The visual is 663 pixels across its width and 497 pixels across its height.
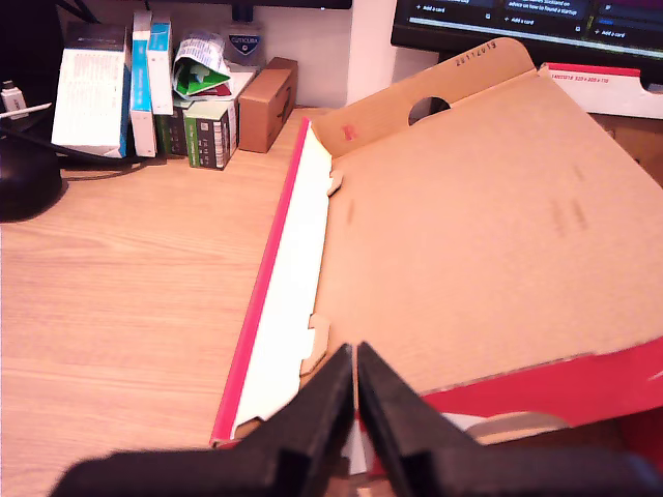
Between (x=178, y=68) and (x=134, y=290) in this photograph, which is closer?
(x=134, y=290)

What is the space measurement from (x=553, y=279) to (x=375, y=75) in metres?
0.425

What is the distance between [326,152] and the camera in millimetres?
451

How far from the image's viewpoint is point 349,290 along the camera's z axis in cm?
29.0

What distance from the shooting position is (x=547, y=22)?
0.423 m

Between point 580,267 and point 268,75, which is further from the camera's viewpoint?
point 268,75

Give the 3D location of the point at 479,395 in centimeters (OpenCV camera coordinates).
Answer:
(5.0, 5.1, 17.4)

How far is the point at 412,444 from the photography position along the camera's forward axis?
0.079 metres

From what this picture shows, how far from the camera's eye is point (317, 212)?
0.366 meters

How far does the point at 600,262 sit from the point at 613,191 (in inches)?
2.10

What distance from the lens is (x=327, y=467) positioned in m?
0.087

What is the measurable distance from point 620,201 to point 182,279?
266mm

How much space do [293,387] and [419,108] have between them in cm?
31.1

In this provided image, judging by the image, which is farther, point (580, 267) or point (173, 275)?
point (173, 275)

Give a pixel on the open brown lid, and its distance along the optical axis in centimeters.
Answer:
(487, 229), 26.9 centimeters

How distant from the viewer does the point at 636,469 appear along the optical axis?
0.176 ft

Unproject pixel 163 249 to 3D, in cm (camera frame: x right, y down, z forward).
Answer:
(-13.2, -0.7, 34.5)

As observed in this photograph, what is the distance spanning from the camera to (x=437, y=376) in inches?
8.12
